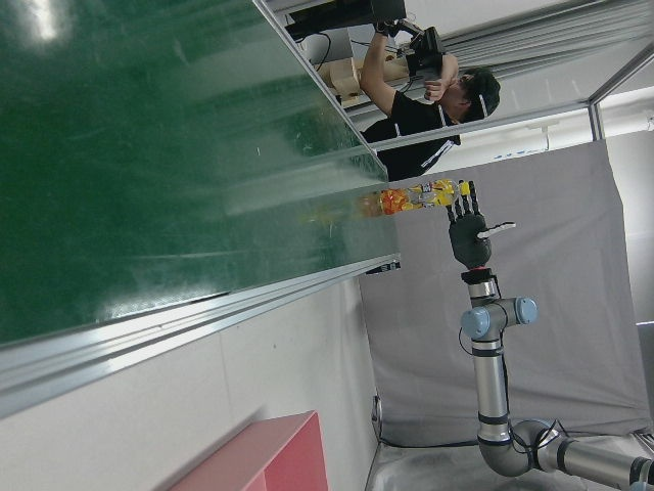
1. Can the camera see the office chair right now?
No
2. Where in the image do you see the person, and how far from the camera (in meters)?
(419,123), 1.96 m
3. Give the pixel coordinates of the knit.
Not in view
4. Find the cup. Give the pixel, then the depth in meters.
Not in view
